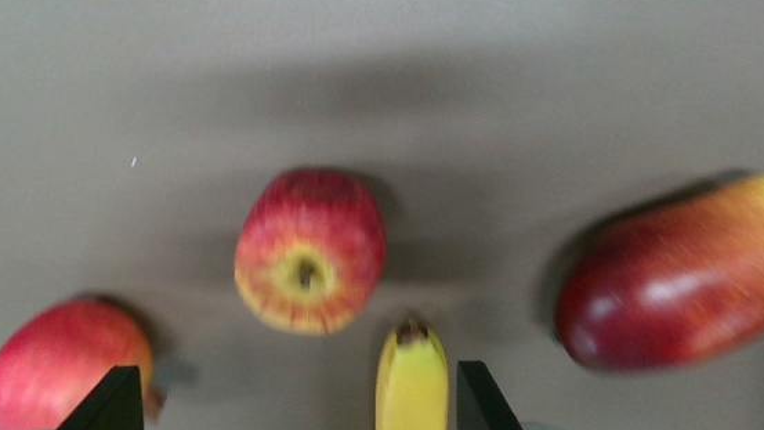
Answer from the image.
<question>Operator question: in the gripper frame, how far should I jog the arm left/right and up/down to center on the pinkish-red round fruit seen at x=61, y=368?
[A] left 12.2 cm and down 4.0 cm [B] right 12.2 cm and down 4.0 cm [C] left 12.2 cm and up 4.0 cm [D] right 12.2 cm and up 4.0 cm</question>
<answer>[A] left 12.2 cm and down 4.0 cm</answer>
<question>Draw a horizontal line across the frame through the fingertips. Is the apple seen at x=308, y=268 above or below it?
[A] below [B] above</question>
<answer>[B] above</answer>
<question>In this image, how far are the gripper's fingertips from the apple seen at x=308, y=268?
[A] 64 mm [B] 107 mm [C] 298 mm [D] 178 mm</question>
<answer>[A] 64 mm</answer>
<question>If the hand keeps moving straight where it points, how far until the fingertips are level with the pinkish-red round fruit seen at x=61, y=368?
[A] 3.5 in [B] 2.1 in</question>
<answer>[A] 3.5 in</answer>
